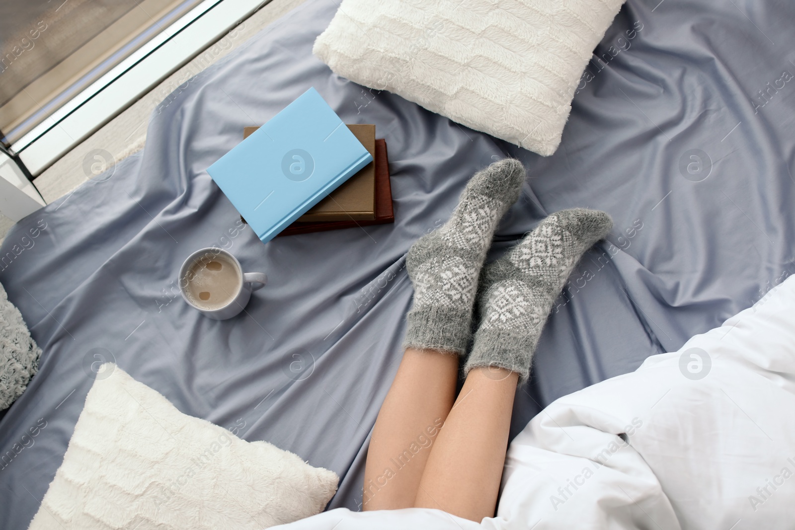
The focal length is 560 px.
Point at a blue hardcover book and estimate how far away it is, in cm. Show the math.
Position in the image: (289, 164)
Edge pixels: (235, 206), (344, 124)
Span in the image = √((344 − 235)² + (206 − 124)²) = 136 px
Physical span ≈ 19.8 cm
Distance = focal length × physical span ÷ span in the image = 560 × 19.8 ÷ 136 = 81.5 cm
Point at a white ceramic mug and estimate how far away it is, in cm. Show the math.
Position in the image: (234, 298)
Edge pixels: (181, 267), (250, 296)
Span in the image = √((250 − 181)² + (296 − 267)²) = 75 px
Physical span ≈ 10.7 cm
Distance = focal length × physical span ÷ span in the image = 560 × 10.7 ÷ 75 = 79.9 cm
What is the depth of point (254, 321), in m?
0.834
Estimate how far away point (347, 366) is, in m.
0.810
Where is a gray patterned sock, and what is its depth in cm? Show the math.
Position in the image: (457, 261)
Edge pixels: (419, 348), (502, 160)
Span in the image = √((502 − 419)² + (348 − 160)²) = 206 px
Physical span ≈ 30.7 cm
Distance = focal length × physical span ÷ span in the image = 560 × 30.7 ÷ 206 = 83.5 cm
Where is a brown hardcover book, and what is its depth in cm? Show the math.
Position in the image: (350, 190)
Edge pixels: (334, 220), (372, 124)
Span in the image = √((372 − 334)² + (220 − 124)²) = 103 px
Physical span ≈ 15.1 cm
Distance = focal length × physical span ÷ span in the image = 560 × 15.1 ÷ 103 = 82.1 cm
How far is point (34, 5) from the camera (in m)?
0.956
